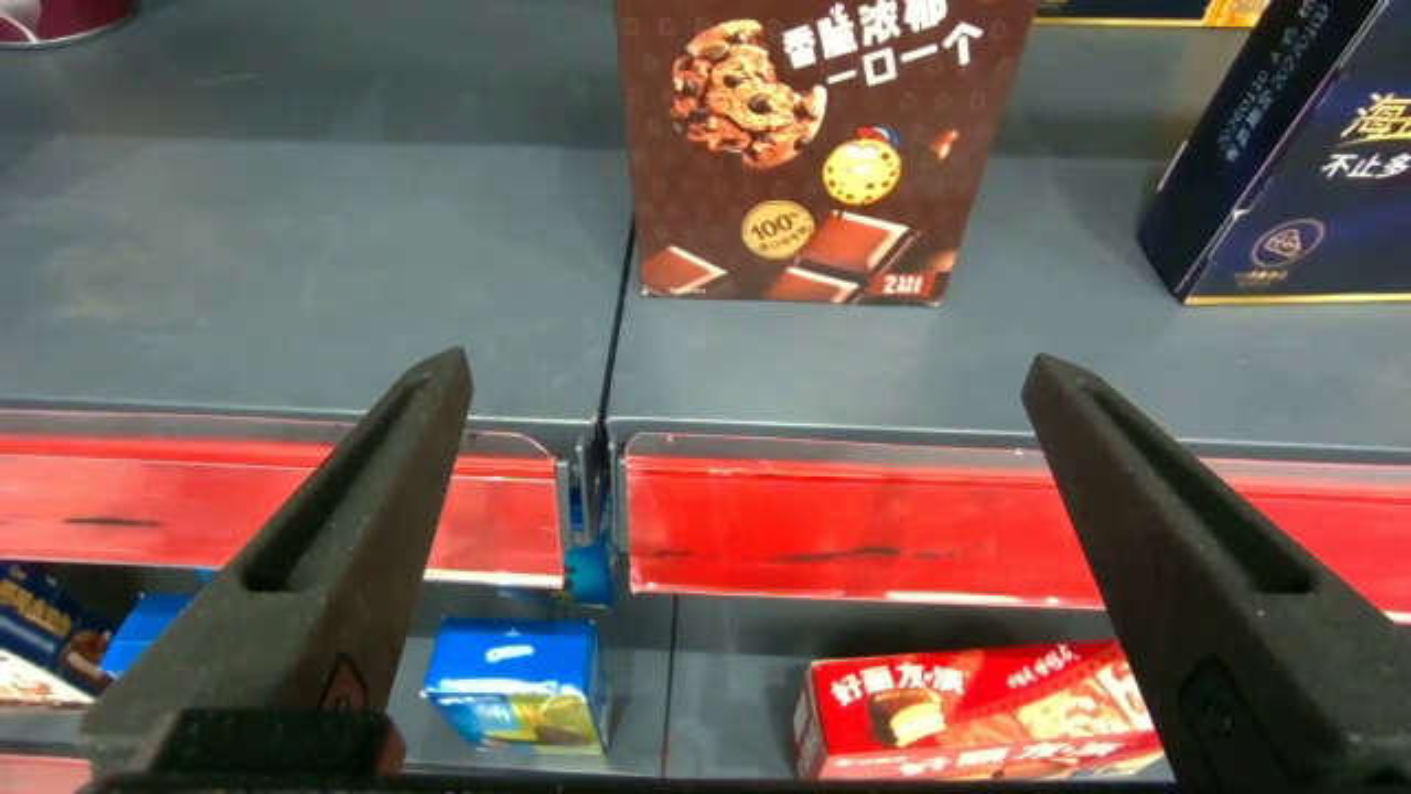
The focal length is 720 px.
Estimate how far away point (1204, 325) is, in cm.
21.4
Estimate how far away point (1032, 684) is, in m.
0.425
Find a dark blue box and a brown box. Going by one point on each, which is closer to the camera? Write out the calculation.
Dark blue box: at (1275, 228), depth ≈ 20.0 cm
Brown box: at (816, 106), depth ≈ 17.9 cm
Comparison: 17.9 < 20.0
Answer: brown box
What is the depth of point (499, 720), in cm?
45.9
